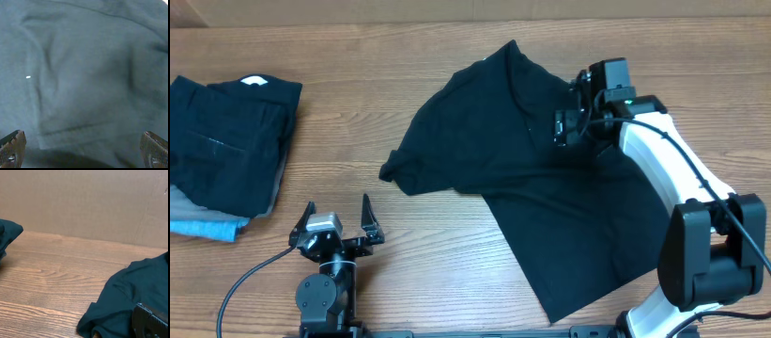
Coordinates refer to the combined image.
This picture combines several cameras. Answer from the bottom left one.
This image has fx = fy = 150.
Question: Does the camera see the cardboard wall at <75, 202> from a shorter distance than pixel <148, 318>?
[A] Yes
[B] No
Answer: [B]

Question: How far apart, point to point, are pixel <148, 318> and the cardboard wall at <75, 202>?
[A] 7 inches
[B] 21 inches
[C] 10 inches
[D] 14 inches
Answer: [B]

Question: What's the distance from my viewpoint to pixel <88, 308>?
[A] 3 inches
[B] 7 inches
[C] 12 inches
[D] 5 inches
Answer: [C]

